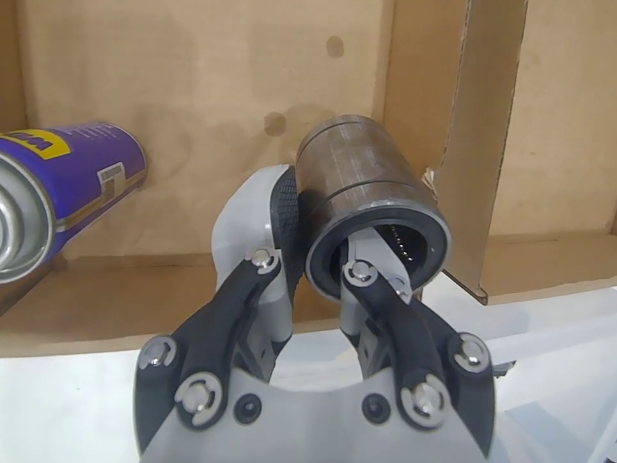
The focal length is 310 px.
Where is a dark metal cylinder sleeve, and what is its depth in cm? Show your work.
Pixel: (357, 172)
Edge pixels: (299, 210), (437, 200)
Size in the image = sqrt((437 - 299)^2 + (210 - 200)^2) = 138 px
Actual size: about 5.3 cm
Distance from the camera = focal length * actual size / size in the image = 310 * 5.3 / 138 = 11.9 cm
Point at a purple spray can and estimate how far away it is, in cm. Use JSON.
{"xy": [55, 186], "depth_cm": 9.1}
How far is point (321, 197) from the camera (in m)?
0.118
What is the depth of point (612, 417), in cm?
20.2
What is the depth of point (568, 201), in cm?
25.2
